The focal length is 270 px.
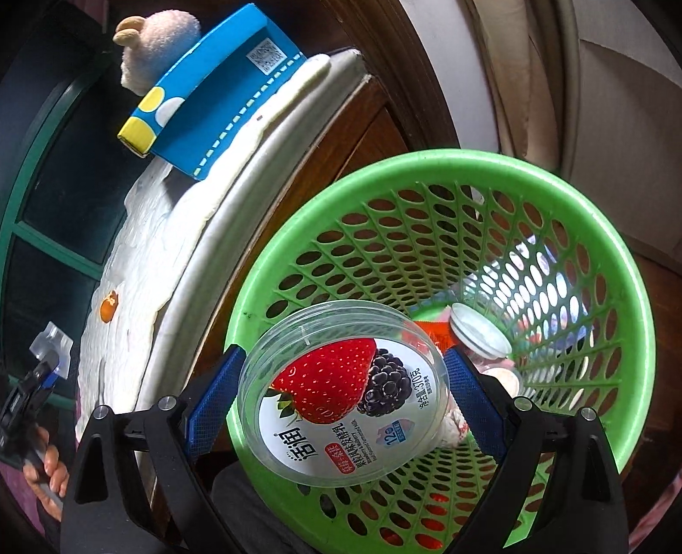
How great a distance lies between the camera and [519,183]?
13.0 cm

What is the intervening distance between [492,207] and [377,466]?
0.176m

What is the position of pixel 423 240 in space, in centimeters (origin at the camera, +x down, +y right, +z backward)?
(-3.3, 7.5, -23.3)

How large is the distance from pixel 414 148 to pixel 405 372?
0.885 feet

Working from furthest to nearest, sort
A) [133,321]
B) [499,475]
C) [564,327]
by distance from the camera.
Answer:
1. [133,321]
2. [564,327]
3. [499,475]

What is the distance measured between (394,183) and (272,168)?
86 millimetres

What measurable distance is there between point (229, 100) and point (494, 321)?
0.379m

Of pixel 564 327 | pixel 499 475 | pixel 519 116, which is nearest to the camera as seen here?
pixel 499 475

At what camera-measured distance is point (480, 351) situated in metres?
0.262

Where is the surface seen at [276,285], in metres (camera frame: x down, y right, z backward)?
(0.007, -0.048, -0.192)

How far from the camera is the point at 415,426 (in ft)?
0.341

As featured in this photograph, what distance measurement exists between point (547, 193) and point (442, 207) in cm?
8.7

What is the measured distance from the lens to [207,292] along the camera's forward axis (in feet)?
0.553

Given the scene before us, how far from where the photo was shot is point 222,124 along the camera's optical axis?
0.173m

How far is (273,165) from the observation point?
0.564 ft

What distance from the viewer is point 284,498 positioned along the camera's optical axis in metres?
0.116

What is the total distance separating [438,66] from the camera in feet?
0.928

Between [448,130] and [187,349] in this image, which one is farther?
[448,130]

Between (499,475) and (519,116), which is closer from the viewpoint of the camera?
(499,475)

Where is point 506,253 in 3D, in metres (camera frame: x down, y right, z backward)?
(-0.020, 0.139, -0.191)

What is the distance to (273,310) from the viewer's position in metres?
0.199

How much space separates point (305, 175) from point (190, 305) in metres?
0.129
